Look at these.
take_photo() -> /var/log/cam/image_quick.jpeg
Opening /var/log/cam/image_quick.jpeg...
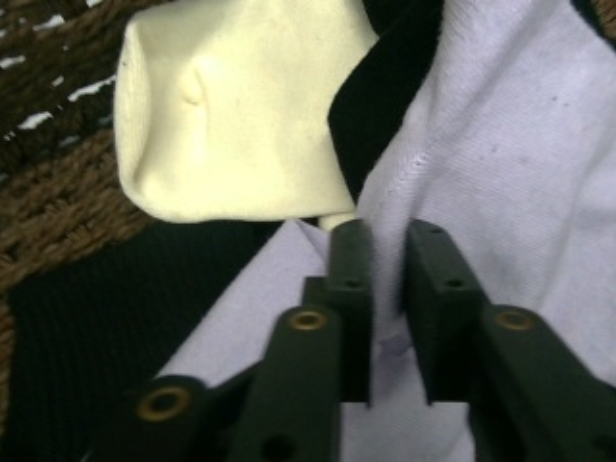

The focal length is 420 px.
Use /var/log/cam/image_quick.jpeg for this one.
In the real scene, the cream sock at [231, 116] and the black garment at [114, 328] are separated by 2.9 in, point to point.
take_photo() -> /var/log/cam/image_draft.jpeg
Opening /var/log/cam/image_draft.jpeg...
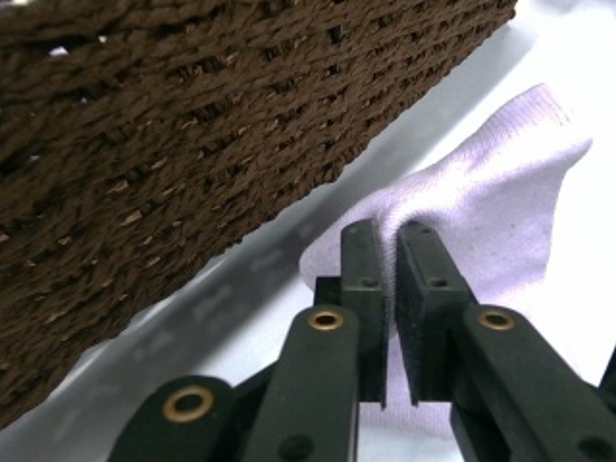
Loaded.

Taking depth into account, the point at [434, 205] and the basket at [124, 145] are 2.9 in apart.
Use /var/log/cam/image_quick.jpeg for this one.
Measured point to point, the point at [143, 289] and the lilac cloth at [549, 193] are 4.6 in apart.
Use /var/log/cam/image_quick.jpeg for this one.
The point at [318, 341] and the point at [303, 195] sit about 2.9 in from each other.
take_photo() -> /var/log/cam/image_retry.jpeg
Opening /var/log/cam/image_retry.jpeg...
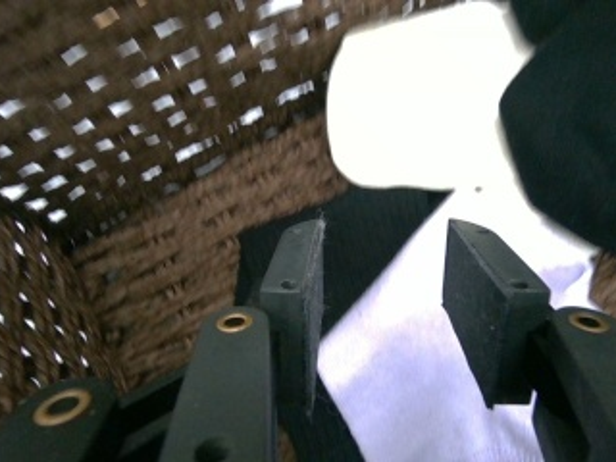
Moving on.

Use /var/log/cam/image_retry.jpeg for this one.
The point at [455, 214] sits 6.0 in from the camera.
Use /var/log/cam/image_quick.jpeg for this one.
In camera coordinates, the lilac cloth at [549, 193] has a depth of 3.9 in.
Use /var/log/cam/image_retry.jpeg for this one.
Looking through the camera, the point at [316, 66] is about 6.9 in away.
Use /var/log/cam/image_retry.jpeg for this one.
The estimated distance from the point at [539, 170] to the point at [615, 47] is 1.9 in.
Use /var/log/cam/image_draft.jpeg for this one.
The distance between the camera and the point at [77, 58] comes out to 3.0 in.
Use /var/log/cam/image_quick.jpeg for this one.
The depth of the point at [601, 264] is 4.2 in.
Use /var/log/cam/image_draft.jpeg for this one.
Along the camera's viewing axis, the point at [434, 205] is 4.2 in out.
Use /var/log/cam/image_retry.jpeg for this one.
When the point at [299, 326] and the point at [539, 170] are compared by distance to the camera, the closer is the point at [299, 326].
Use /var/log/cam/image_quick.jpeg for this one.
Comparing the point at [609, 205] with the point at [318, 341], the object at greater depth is the point at [609, 205].
